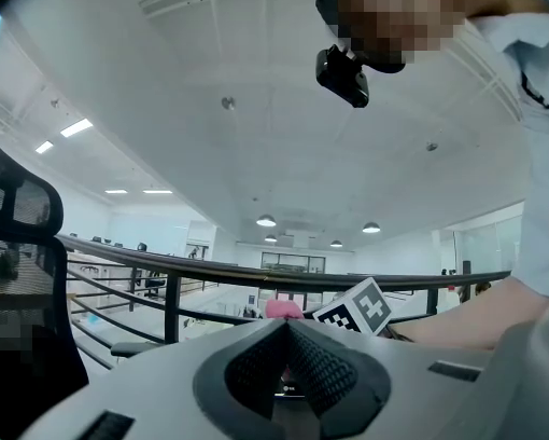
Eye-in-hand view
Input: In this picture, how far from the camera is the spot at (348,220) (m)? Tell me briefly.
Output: Looks like 6.43 m.
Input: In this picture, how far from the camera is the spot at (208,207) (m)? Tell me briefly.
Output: Looks like 4.06 m.
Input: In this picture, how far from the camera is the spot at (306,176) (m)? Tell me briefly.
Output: Looks like 4.44 m.
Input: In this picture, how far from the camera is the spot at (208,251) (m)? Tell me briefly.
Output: Looks like 5.20 m.
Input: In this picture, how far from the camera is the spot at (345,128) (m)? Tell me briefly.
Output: Looks like 2.80 m.
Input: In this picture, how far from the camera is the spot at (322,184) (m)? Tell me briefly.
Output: Looks like 4.68 m.
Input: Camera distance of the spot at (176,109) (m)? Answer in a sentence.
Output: It's 2.09 m away.
